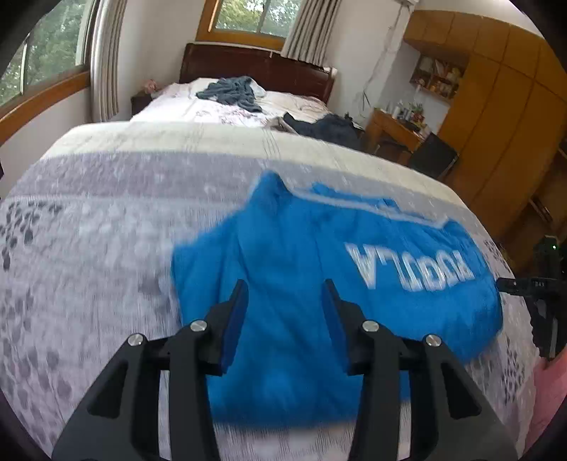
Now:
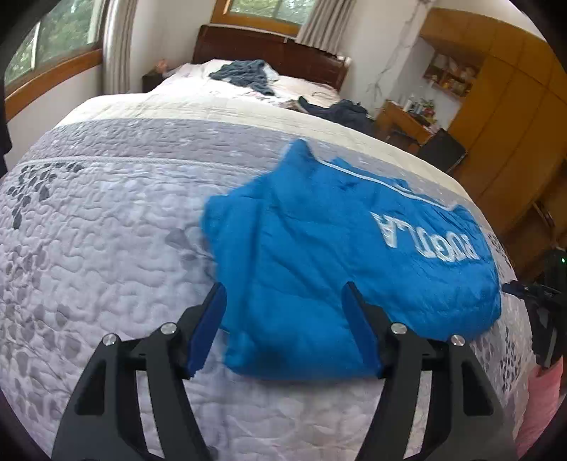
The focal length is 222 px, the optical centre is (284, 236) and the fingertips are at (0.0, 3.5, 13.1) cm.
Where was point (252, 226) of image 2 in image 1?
[213, 279]
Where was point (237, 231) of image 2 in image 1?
[201, 284]
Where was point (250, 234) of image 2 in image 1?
[215, 286]
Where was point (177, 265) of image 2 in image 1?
[150, 314]
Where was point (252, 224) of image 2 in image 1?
[213, 277]
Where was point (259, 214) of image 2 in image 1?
[221, 264]
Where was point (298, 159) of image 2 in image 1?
[267, 196]
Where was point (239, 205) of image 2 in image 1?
[202, 256]
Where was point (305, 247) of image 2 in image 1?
[268, 299]
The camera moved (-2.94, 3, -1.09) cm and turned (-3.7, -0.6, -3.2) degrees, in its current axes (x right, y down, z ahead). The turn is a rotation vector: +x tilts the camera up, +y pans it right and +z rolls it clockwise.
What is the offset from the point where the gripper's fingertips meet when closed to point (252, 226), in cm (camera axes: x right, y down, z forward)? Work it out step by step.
In image 1: (213, 279)
Lens distortion: too large to triangulate
Depth by eye ≈ 18.6 cm
Right of the camera = (x - centre x) · depth / focal length = (252 - 284) · 18.6 / 222 = -2.7 cm
Down from the camera = (y - centre y) · depth / focal length = (226 - 236) · 18.6 / 222 = -0.8 cm
Offset = (right, down, depth) - fingertips = (-2.7, -0.8, 18.6) - (0.0, 3.5, 13.1) = (-2.7, -4.3, 5.5) cm
If I closed now, would that point be between the fingertips? no
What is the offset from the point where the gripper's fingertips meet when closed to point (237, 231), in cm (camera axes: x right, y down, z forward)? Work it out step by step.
In image 1: (201, 284)
Lens distortion: too large to triangulate
Depth by eye ≈ 18.0 cm
Right of the camera = (x - centre x) · depth / focal length = (237 - 284) · 18.0 / 222 = -3.8 cm
Down from the camera = (y - centre y) · depth / focal length = (231 - 236) · 18.0 / 222 = -0.4 cm
Offset = (right, down, depth) - fingertips = (-3.8, -0.4, 18.0) - (0.0, 3.5, 13.1) = (-3.8, -3.9, 4.9) cm
If I closed now, would that point be between the fingertips? no
